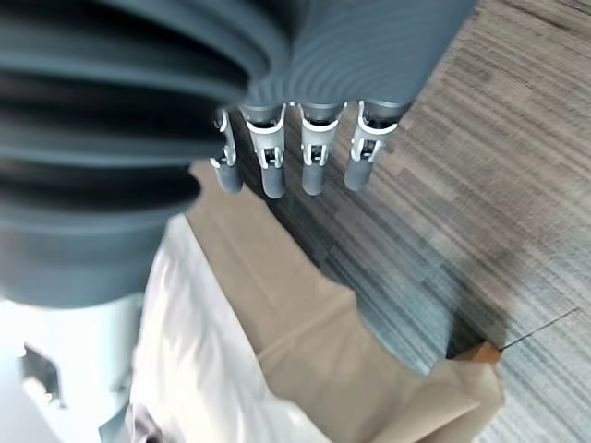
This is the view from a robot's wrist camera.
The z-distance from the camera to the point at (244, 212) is 57.5 centimeters.
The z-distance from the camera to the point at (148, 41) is 4.6 centimeters.
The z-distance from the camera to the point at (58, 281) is 6.9 centimeters.
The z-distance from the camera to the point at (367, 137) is 12.1 centimeters.
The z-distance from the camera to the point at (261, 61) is 6.2 centimeters.
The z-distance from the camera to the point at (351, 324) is 49.8 centimeters.
